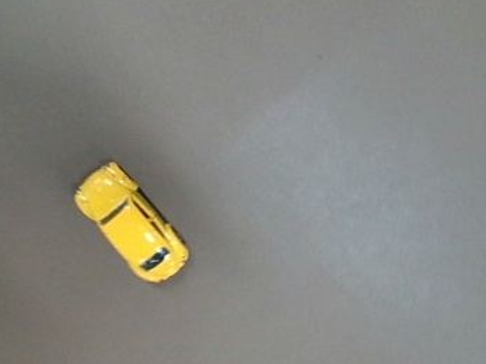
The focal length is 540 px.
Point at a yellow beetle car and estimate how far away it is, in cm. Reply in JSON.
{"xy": [111, 198], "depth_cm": 41.9}
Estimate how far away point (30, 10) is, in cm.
45.9
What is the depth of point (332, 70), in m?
0.451
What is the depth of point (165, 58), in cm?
45.7
